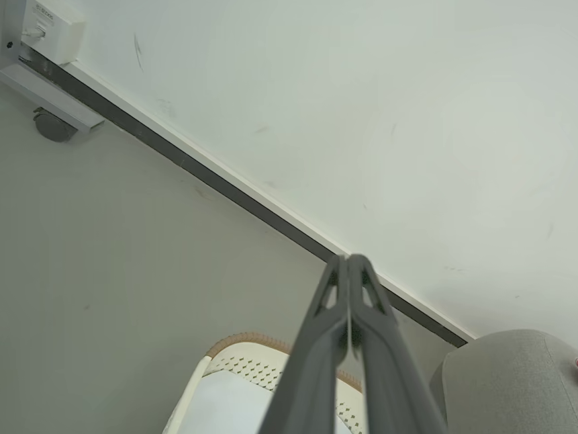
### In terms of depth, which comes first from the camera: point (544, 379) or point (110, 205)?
point (544, 379)

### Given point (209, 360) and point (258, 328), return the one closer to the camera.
point (209, 360)

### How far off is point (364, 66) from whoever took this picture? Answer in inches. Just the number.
23.0

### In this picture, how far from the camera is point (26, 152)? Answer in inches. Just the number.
24.4

